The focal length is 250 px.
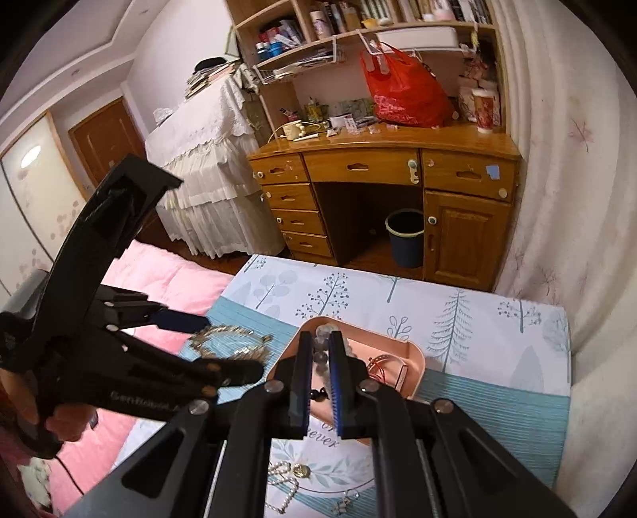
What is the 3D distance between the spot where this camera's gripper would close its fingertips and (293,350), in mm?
207

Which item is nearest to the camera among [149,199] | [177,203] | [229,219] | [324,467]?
[149,199]

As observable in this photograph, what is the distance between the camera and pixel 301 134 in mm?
1003

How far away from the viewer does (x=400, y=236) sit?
3.720 feet

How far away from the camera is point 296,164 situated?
99.5cm

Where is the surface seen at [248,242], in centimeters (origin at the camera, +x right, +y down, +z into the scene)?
(-42.3, -18.7, 140.5)

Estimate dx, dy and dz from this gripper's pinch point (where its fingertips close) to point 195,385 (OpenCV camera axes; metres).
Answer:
(-0.059, 0.015, -0.035)

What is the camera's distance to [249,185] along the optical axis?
125.9cm

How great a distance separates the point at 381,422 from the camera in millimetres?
61

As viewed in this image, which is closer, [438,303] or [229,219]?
[438,303]

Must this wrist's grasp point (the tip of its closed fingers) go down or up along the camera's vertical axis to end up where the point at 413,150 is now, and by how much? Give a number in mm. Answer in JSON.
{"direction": "up", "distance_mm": 448}

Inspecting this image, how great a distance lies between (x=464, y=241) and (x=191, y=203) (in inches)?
63.74

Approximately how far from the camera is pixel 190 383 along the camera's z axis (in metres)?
0.09

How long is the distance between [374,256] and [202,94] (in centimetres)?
146.4

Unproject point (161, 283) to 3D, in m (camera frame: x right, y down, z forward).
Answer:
(-0.656, 0.037, 0.861)

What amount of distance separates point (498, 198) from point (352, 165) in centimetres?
55.7

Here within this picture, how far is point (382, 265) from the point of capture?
1.35 meters

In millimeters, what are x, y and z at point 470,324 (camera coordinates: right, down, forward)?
(221, 74, 302)

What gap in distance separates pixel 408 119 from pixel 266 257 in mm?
760

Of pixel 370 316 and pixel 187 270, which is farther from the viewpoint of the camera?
pixel 187 270

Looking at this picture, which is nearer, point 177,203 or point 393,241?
point 393,241

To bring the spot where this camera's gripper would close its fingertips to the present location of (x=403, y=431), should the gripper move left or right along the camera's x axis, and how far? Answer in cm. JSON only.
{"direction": "right", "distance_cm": 2.3}

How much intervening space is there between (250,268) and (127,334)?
1.461 feet

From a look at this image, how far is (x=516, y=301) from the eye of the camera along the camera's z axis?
294 millimetres

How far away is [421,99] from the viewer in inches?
25.74

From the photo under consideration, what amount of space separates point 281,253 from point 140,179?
1541 mm

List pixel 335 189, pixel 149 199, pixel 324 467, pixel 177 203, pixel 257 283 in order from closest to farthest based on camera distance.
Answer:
pixel 149 199
pixel 324 467
pixel 257 283
pixel 335 189
pixel 177 203
